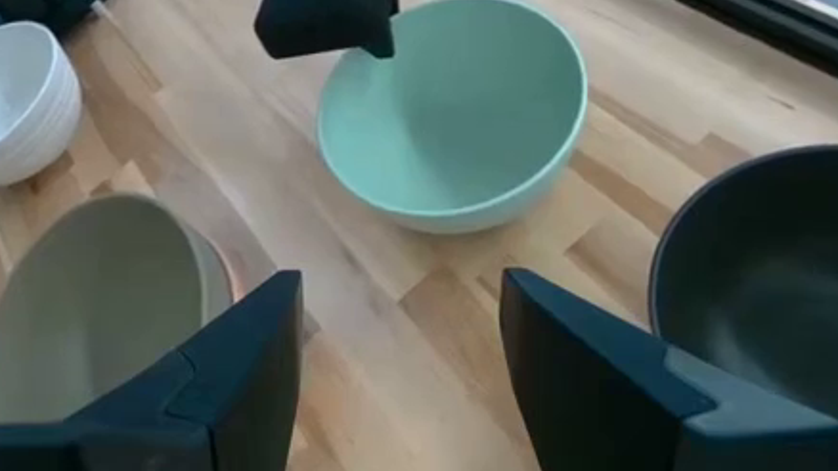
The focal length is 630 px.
fingertip-to-black bowl @ column 800, row 286 distance:
28 cm
gap fingertips the pale mint green bowl @ column 450, row 119:
32 cm
